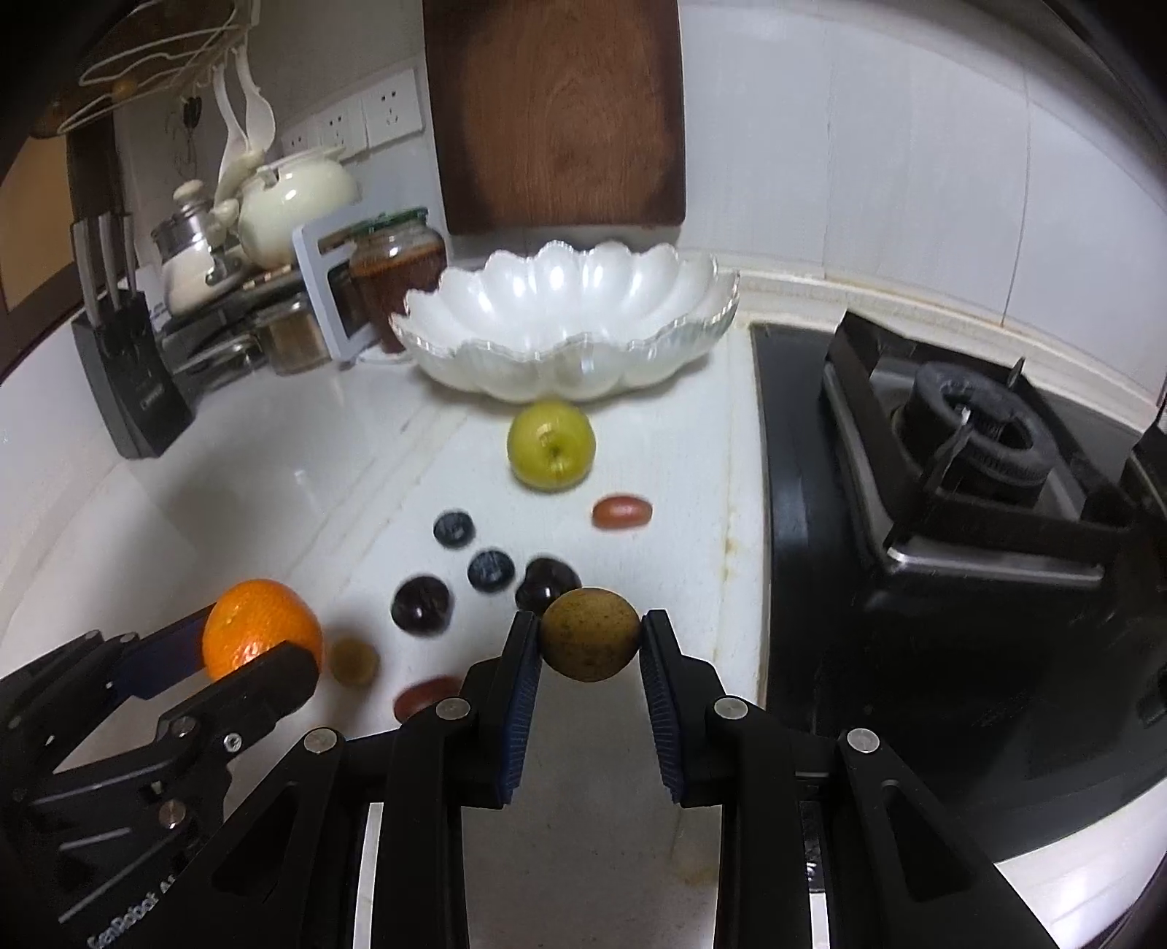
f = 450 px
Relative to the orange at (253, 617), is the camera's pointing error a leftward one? no
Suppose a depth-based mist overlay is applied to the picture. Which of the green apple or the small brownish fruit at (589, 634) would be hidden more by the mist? the green apple
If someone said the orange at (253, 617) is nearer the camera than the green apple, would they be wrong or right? right
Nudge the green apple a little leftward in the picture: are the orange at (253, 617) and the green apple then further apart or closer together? closer together
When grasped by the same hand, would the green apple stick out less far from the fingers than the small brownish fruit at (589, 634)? no
